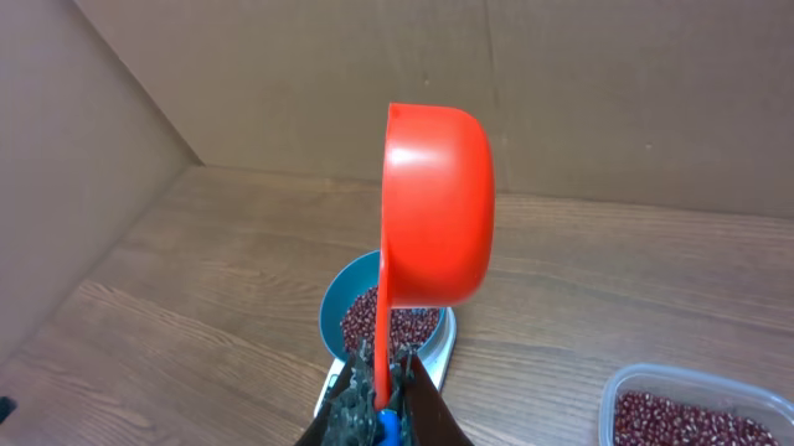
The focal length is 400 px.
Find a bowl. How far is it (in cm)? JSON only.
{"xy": [356, 278], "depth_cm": 57.1}
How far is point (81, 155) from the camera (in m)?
0.880
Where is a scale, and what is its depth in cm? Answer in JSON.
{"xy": [439, 353], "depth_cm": 52.2}
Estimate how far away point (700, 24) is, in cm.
40.4
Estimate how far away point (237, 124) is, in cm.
86.7
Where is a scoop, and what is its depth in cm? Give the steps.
Pixel: (437, 211)
Edge pixels: (381, 256), (488, 261)
Size in the image = √((488 - 381)² + (261 - 256)²) = 107 px
True size ≈ 2.5 cm
Depth = focal length × true size / size in the image = 400 × 2.5 / 107 = 9.3 cm
